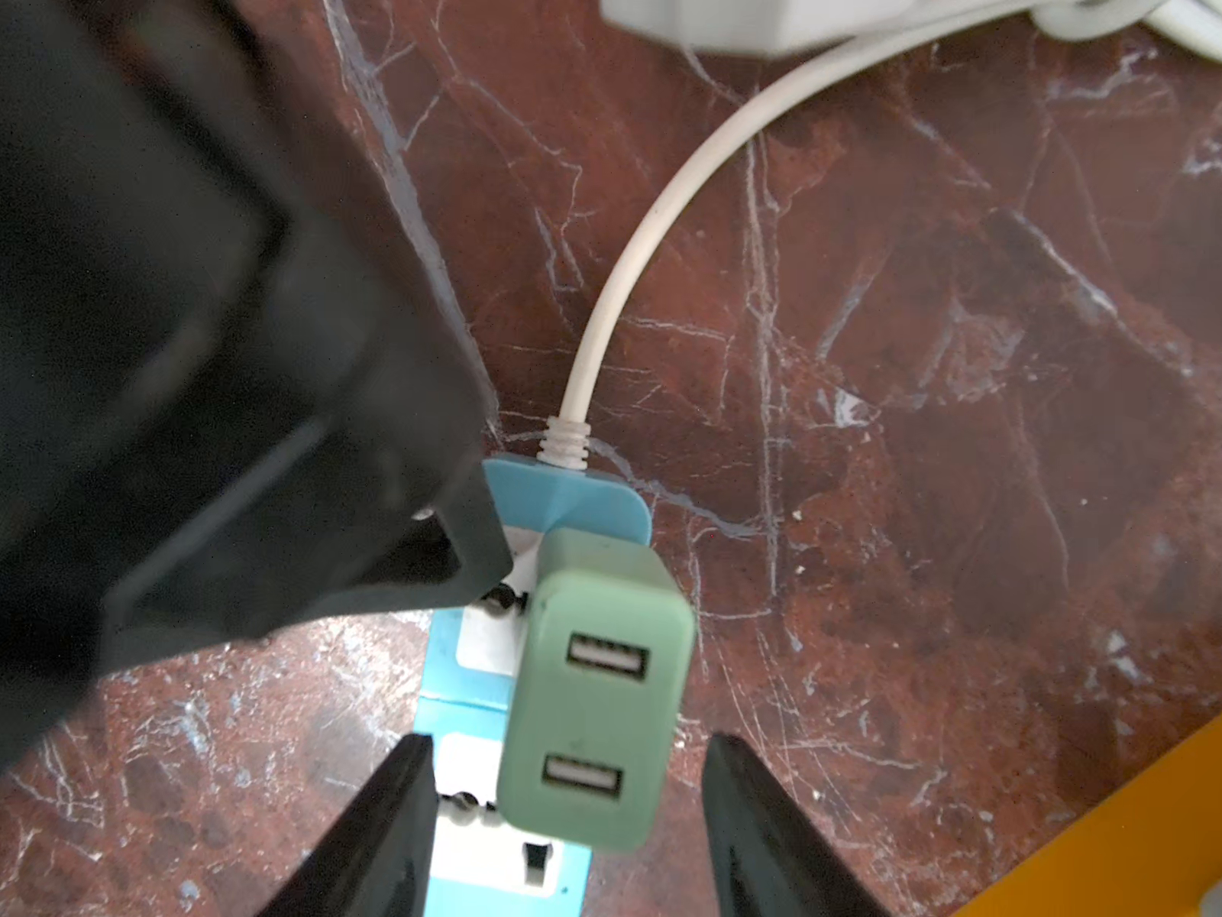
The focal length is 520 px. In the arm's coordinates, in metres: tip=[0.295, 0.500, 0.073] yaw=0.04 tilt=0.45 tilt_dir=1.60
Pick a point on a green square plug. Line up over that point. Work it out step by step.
Green square plug: pixel (597, 691)
Going straight down, the gripper lands at: (571, 756)
Offset right in the image ≈ 0.004 m
Offset up in the image ≈ 0.018 m
Image right, in the arm's axes = (cos(yaw), sin(yaw)) = (cos(0.04), sin(0.04)) = (0.999, 0.040)
Image up, in the arm's axes = (-sin(yaw), cos(yaw)) = (-0.040, 0.999)
Move = offset right · image right + offset up · image up = 0.004 · (0.999, 0.040) + 0.018 · (-0.040, 0.999) = (0.003, 0.018) m
Goal = tip + move = (0.295, 0.500) + (0.003, 0.018) = (0.298, 0.518) m
Length of the move = √(0.003² + 0.018²) = 0.018 m
Lined up already (within 0.02 m)? 0.018 < 0.02, so yes
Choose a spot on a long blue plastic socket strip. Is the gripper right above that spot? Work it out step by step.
Long blue plastic socket strip: pixel (566, 500)
Going straight down, the gripper lands at: (571, 756)
Offset right in the image ≈ -0.001 m
Offset up in the image ≈ 0.041 m
Image right, in the arm's axes = (cos(yaw), sin(yaw)) = (cos(0.04), sin(0.04)) = (0.999, 0.040)
Image up, in the arm's axes = (-sin(yaw), cos(yaw)) = (-0.040, 0.999)
Move = offset right · image right + offset up · image up = -0.001 · (0.999, 0.040) + 0.041 · (-0.040, 0.999) = (-0.003, 0.041) m
Goal = tip + move = (0.295, 0.500) + (-0.003, 0.041) = (0.292, 0.541) m
Length of the move = √((-0.003)² + 0.041²) = 0.041 m
Lined up (within 0.02 m)? 0.041 ≥ 0.02, so no
